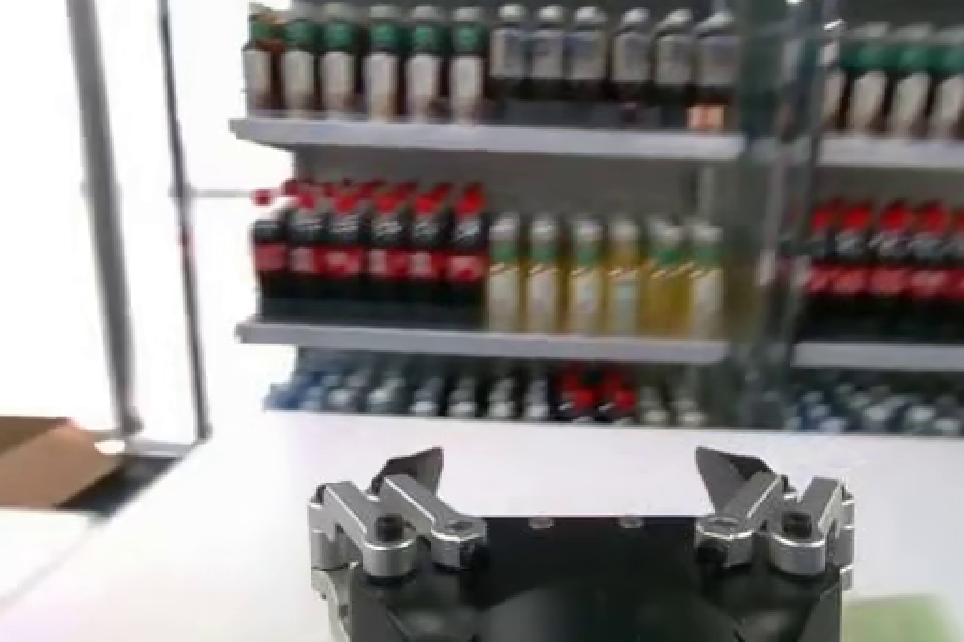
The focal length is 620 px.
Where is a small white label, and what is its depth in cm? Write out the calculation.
Position in the image: (337, 72)
Opposite edges: (337, 51), (337, 113)
Apparent span = 113 − 51 = 62 px
Actual span ≈ 10.2 cm
Depth = focal length × actual span / apparent span = 620 × 10.2 / 62 = 102.0 cm
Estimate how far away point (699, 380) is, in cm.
129.4
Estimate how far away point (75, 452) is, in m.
1.734
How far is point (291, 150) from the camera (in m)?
1.373
